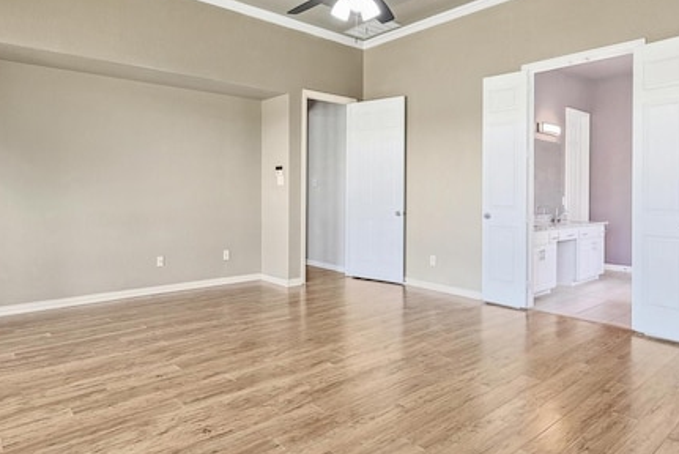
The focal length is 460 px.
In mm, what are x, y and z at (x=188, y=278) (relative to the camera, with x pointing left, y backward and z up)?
(1878, -5584, -615)

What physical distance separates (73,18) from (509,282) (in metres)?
5.07

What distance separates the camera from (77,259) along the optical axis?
4709 millimetres

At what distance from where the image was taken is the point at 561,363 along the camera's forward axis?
11.6 ft

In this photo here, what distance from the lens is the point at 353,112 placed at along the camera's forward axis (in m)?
6.41

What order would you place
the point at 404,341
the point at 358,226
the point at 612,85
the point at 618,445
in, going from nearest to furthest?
the point at 618,445 → the point at 404,341 → the point at 358,226 → the point at 612,85

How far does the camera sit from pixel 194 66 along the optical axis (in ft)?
15.5

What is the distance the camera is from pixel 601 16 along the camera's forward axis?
4.33 metres

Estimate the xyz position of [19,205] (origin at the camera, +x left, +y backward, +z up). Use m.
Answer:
(3.16, -4.30, 0.22)

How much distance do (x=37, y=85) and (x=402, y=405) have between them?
445cm

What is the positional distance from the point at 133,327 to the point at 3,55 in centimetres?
279

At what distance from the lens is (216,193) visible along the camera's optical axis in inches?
227

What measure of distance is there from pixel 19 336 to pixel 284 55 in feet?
13.4

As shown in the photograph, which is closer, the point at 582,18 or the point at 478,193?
the point at 582,18

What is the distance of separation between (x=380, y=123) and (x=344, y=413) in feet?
14.2

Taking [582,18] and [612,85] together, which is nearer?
[582,18]

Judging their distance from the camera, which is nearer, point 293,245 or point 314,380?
point 314,380

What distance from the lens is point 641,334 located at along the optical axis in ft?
13.9

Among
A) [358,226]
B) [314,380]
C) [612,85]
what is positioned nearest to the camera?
[314,380]

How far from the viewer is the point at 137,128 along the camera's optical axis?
5.02 metres

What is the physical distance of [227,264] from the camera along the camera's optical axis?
5.94m

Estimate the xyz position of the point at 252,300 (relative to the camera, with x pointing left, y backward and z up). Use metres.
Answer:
(0.99, -5.18, -0.81)

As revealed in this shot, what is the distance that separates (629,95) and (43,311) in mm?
8747
